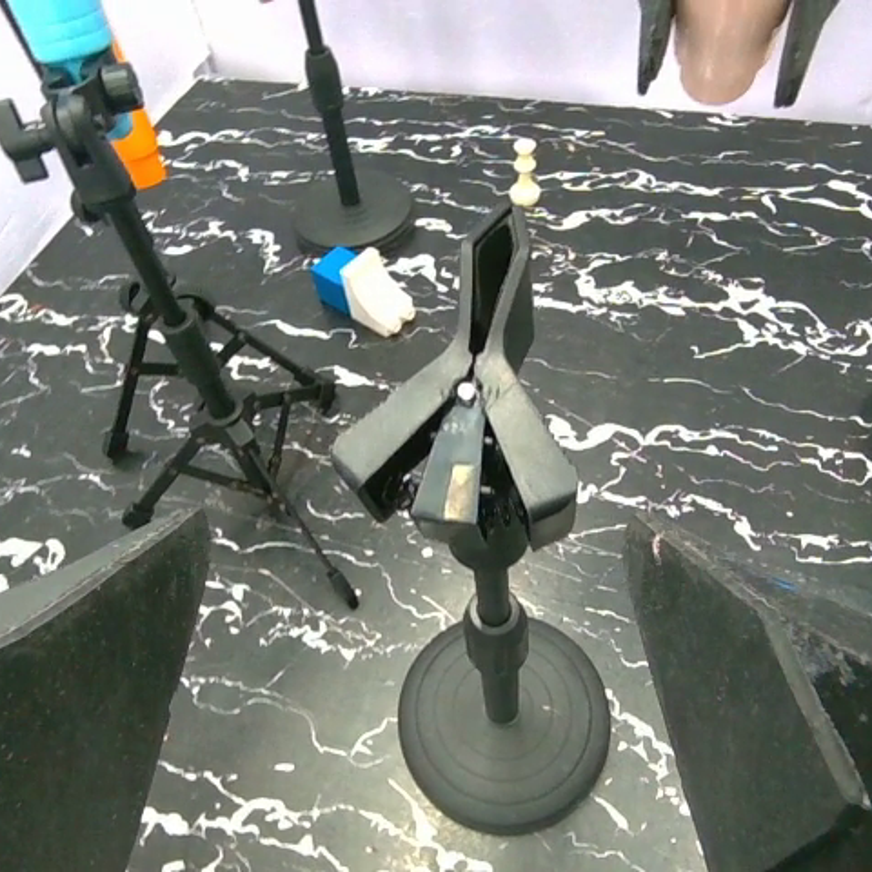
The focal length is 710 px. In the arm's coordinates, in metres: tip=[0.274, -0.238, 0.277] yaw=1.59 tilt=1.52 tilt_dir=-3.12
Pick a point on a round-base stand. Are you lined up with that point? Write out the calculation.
Round-base stand: at (513, 780)
Going straight down, the gripper lands at: (415, 528)
Error right in the image ≈ 0.017 m
Error up in the image ≈ 0.002 m
Image right, in the arm's axes = (cos(yaw), sin(yaw)) = (cos(1.59), sin(1.59)) = (-0.019, 1.000)
Image up, in the arm's axes = (-sin(yaw), cos(yaw)) = (-1.000, -0.019)
Move = error right × image right + error up × image up = 0.017 × (-0.019, 1.000) + 0.002 × (-1.000, -0.019) = (-0.002, 0.017) m
Target = tip + move = (0.274, -0.238) + (-0.002, 0.017) = (0.272, -0.221) m
Distance to move = √((-0.002)² + 0.017²) = 0.017 m
Lined up (within 0.02 m)? 0.017 < 0.02, so yes
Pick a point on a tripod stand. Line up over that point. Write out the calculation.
Tripod stand: at (80, 113)
Going straight down, the gripper lands at: (415, 528)
Error right in the image ≈ -0.120 m
Error up in the image ≈ 0.168 m
Image right, in the arm's axes = (cos(yaw), sin(yaw)) = (cos(1.59), sin(1.59)) = (-0.019, 1.000)
Image up, in the arm's axes = (-sin(yaw), cos(yaw)) = (-1.000, -0.019)
Move = error right × image right + error up × image up = -0.120 × (-0.019, 1.000) + 0.168 × (-1.000, -0.019) = (-0.166, -0.123) m
Target = tip + move = (0.274, -0.238) + (-0.166, -0.123) = (0.108, -0.361) m
Distance to move = √((-0.166)² + (-0.123)²) = 0.207 m
Already lined up (within 0.02 m)? 0.207 ≥ 0.02, so no
